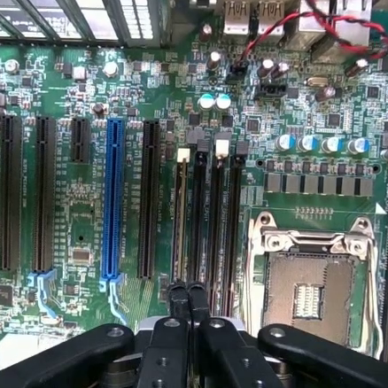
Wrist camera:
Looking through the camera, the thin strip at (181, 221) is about 20.2 cm away.
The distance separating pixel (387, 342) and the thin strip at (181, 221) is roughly 14.0 cm.
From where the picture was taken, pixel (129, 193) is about 20.2 cm away.
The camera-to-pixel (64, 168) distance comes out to 20.0 cm.
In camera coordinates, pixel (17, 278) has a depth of 20.1 cm.
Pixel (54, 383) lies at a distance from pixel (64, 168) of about 14.1 cm.
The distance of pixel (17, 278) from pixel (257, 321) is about 14.6 cm.
